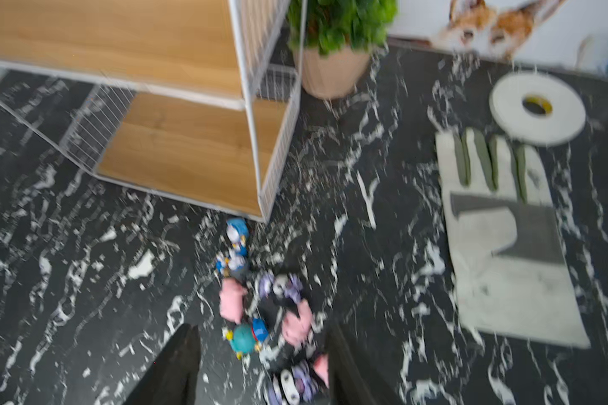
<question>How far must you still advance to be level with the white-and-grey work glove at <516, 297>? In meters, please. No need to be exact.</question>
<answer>0.19 m ahead.</answer>
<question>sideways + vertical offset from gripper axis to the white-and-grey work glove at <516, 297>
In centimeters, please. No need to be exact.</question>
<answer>You'd move 31 cm right and 19 cm down.</answer>
